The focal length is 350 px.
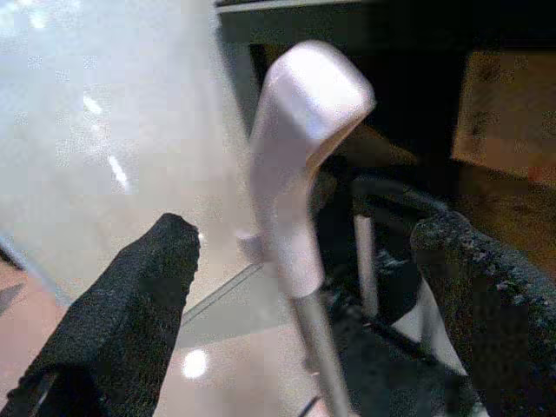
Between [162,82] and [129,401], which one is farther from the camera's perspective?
[162,82]

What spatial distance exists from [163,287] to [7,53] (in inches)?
27.00

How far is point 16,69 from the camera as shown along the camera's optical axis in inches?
22.33

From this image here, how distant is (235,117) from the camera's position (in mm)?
826

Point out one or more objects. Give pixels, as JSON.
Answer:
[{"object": "dustpan handle", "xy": [300, 148]}]

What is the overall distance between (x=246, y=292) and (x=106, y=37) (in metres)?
0.675

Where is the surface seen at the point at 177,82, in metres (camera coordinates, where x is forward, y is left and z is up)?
(0.721, 0.211, 0.258)

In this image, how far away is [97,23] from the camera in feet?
1.998

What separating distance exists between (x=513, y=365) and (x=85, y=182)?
0.757m

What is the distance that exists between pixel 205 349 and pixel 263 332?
5.95 inches

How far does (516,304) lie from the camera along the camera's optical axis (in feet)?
0.208

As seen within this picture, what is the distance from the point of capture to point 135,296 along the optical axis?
0.064 metres

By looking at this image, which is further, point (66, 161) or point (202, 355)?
point (202, 355)

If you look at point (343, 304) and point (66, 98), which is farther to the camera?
point (343, 304)

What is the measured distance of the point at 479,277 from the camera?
7.3cm

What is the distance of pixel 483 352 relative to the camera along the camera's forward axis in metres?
0.072

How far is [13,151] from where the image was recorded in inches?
23.66

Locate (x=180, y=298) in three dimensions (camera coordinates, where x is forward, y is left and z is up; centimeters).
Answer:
(8.3, 2.4, -2.2)
